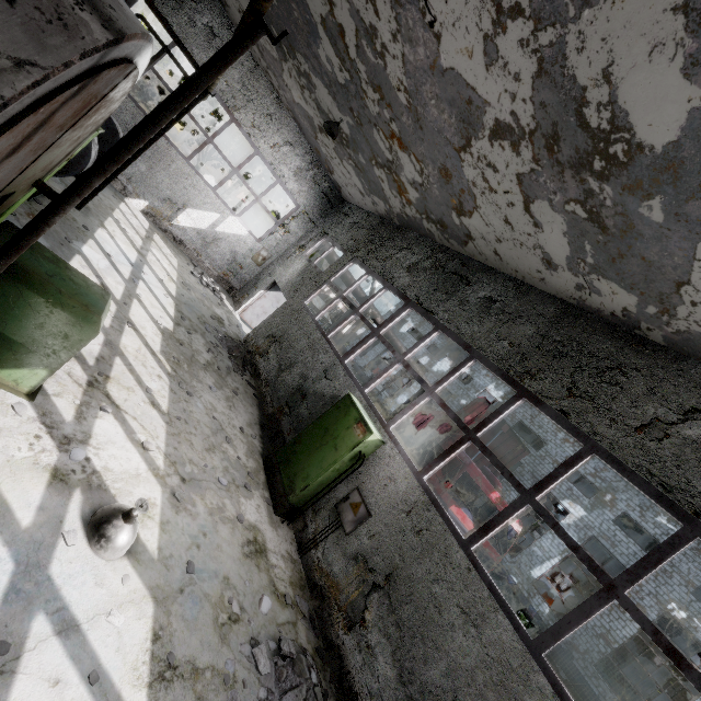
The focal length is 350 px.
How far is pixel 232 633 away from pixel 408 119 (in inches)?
346

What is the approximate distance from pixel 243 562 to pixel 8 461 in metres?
3.22

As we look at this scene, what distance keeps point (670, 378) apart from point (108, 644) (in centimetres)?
733

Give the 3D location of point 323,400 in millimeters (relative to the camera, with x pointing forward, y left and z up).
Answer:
(8695, 666, -1236)

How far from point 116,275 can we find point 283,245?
8.95 metres

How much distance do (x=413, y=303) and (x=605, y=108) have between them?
5.72 metres

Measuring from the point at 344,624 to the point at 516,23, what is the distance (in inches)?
320

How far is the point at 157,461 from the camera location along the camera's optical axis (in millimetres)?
5133

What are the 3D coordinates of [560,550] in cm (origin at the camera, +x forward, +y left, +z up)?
(2319, -1388, -1322)

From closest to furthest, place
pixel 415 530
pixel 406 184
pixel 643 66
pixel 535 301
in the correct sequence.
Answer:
pixel 643 66 < pixel 415 530 < pixel 535 301 < pixel 406 184

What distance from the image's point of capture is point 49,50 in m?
2.19

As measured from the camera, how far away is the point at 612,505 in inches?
910

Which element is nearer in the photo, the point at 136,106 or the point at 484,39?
the point at 484,39

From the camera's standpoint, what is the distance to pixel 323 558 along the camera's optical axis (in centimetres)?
621

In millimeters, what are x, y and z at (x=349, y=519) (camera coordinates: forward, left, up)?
(6316, 10, -3050)

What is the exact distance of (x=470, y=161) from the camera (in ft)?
20.2

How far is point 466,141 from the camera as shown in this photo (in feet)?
19.3

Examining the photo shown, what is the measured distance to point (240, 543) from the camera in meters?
5.39

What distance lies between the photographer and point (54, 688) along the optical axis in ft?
8.64

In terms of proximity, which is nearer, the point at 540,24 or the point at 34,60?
the point at 34,60

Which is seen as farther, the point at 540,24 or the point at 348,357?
the point at 348,357

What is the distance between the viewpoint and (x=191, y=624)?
3.86 meters

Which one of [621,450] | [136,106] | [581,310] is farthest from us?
[136,106]
